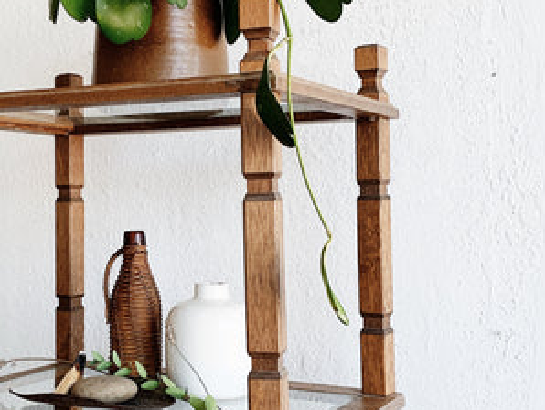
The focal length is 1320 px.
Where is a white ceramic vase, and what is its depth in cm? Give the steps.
Location: (209, 343)
Edge pixels: (202, 284), (216, 398)
Span in the image = √((216 − 202)² + (398 − 284)²) = 115 px
Physical span ≈ 14.9 cm
Distance = focal length × physical span ÷ span in the image = 1320 × 14.9 ÷ 115 = 171.0 cm
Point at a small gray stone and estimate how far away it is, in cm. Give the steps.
Location: (105, 388)
Edge pixels: (72, 388), (138, 390)
Span in the image = √((138 − 72)² + (390 − 388)²) = 66 px
Physical span ≈ 8.7 cm
Distance = focal length × physical span ÷ span in the image = 1320 × 8.7 ÷ 66 = 174.0 cm
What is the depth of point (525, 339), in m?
1.87
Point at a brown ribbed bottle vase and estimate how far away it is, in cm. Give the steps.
Location: (134, 306)
Edge pixels: (127, 233), (150, 376)
Span in the image = √((150 − 127)² + (376 − 233)²) = 145 px
Physical span ≈ 20.1 cm
Distance = focal length × physical span ÷ span in the image = 1320 × 20.1 ÷ 145 = 183.0 cm
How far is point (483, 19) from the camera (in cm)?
189.0
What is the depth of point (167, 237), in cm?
214.8
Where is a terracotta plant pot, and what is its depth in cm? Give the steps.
Location: (169, 43)
Edge pixels: (92, 79), (222, 21)
Span in the image = √((222 − 92)² + (79 − 21)²) = 142 px
Physical span ≈ 17.8 cm
Distance = focal length × physical span ÷ span in the image = 1320 × 17.8 ÷ 142 = 165.5 cm
